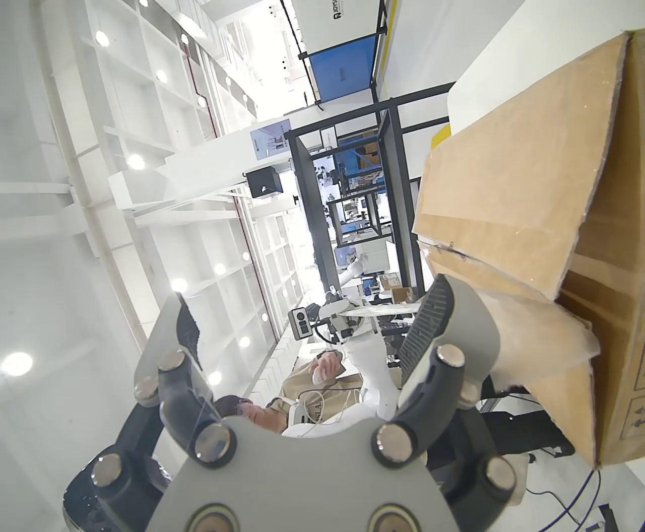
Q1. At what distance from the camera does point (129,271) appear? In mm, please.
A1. 2986 millimeters

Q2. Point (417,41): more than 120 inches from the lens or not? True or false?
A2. False

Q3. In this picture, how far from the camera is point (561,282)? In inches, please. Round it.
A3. 4 inches

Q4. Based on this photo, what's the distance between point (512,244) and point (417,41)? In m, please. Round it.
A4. 2.66 meters

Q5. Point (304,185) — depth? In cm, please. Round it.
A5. 83 centimeters

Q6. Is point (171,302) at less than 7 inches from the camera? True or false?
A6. True

